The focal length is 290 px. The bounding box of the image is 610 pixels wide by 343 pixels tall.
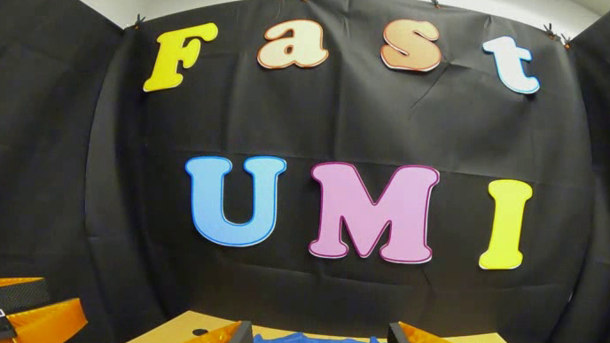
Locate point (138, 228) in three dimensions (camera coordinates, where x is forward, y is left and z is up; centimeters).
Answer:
(87.8, 60.9, -21.5)

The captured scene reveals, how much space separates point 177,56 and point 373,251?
96.8cm

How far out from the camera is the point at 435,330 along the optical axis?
0.68 metres

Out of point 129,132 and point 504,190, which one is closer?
point 504,190

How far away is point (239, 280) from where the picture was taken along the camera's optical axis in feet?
2.68

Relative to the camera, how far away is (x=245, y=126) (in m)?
0.82

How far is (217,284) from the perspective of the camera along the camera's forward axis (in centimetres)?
83.7

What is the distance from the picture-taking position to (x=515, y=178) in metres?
0.65

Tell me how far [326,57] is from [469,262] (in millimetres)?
796

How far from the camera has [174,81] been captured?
0.85 metres

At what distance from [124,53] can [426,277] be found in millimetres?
1338

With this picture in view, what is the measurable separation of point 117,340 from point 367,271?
3.654ft

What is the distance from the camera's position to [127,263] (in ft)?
2.78

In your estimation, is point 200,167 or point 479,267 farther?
point 200,167

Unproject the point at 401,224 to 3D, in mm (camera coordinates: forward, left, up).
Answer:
(707, -256, -157)

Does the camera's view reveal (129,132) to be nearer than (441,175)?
No

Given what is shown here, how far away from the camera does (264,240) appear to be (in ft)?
2.62

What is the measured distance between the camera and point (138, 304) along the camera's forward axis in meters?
0.85

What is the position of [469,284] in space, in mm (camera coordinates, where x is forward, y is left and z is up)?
(661, -482, -363)

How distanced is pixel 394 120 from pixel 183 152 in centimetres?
65.5

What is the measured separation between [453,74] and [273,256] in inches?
32.05
